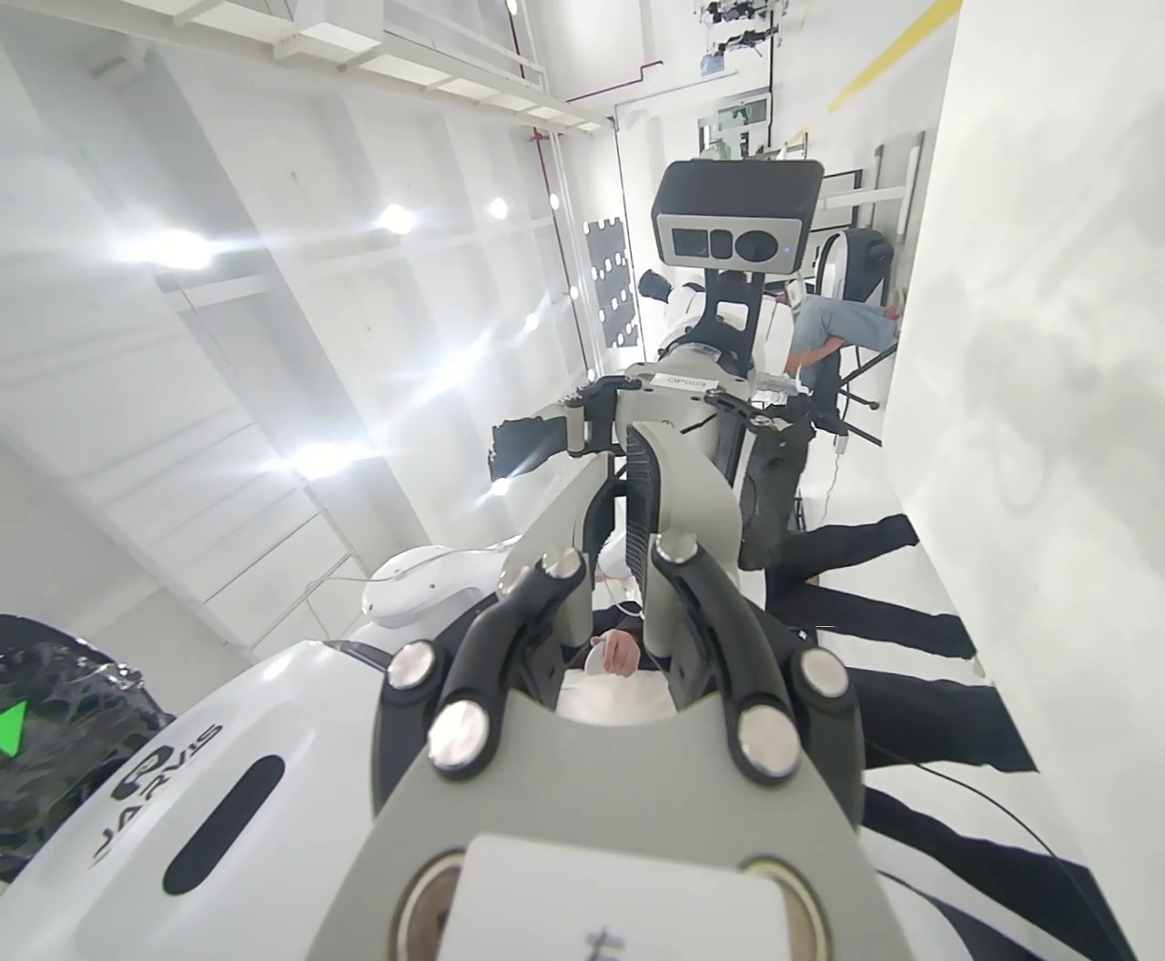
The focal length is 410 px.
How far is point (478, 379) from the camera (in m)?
5.017
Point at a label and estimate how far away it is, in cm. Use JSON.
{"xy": [528, 899], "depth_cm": 4.5}
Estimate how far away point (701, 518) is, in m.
0.095
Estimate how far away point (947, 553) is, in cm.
29.9
